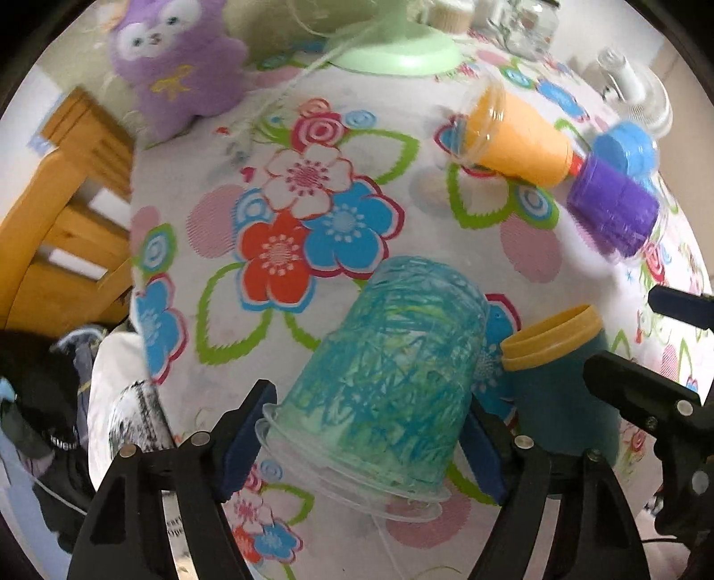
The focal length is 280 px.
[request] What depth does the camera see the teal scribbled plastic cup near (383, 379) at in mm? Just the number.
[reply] 73
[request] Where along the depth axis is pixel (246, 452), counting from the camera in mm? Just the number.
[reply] 76
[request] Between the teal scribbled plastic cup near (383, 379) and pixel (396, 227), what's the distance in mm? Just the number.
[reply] 128
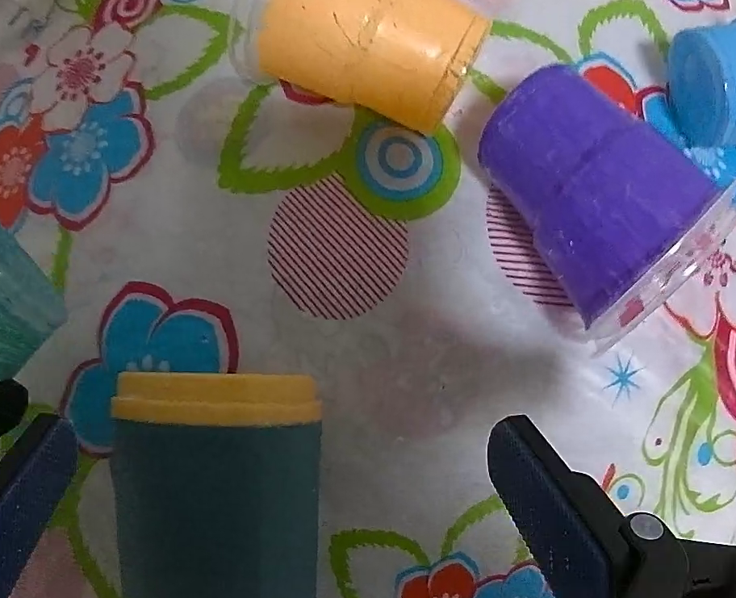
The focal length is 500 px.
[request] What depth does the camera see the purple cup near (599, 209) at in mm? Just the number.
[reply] 129
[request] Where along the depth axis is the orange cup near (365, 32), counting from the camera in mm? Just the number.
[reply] 147
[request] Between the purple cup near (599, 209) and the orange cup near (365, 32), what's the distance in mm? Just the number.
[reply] 92
